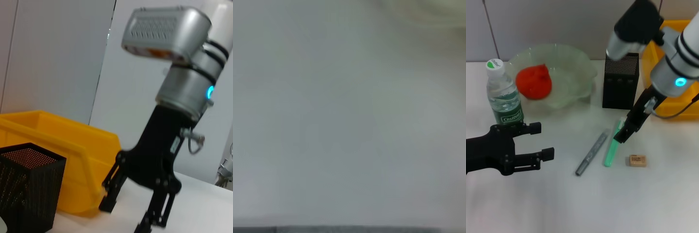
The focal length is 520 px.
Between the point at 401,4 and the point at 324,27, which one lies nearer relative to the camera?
the point at 401,4

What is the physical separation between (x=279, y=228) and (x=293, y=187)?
0.99 inches

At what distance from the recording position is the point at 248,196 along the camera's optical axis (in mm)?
272

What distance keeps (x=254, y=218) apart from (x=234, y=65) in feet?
0.293

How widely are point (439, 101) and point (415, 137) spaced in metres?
0.026

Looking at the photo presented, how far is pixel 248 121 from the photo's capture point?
11.29 inches

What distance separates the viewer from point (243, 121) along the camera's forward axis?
287mm

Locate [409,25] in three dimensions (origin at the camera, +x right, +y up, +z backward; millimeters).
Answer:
(36, 54, -309)

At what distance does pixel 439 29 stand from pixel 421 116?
0.056 meters

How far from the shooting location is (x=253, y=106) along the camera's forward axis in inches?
11.42

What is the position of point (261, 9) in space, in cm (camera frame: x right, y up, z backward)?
(-5.4, 6.6, -31.2)

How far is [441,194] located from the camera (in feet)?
0.905

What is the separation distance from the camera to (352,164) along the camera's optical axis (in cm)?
28.0

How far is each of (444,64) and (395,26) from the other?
0.037m

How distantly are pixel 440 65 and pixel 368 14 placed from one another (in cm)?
5.3

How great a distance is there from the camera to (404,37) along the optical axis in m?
0.307

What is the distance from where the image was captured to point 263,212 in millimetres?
270

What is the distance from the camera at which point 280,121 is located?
0.287m

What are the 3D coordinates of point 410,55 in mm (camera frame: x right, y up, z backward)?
(35, 35, -303)
